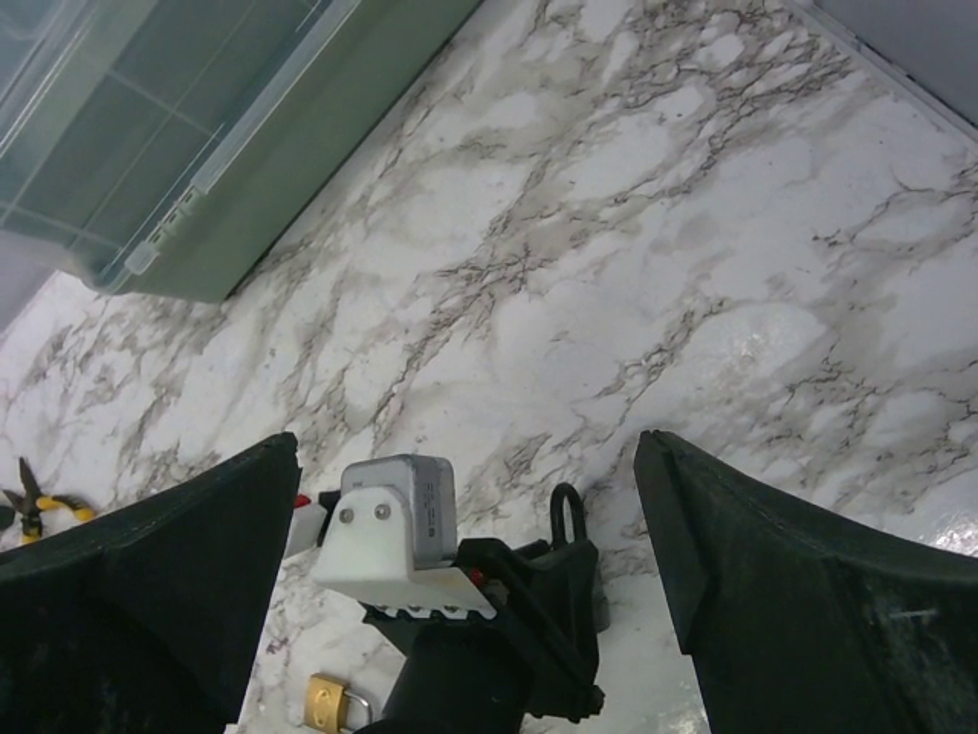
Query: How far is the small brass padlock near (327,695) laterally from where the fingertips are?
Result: Left 117 millimeters.
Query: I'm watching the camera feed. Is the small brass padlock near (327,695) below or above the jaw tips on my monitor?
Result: Below.
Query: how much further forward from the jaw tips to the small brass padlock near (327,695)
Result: 21 millimeters.
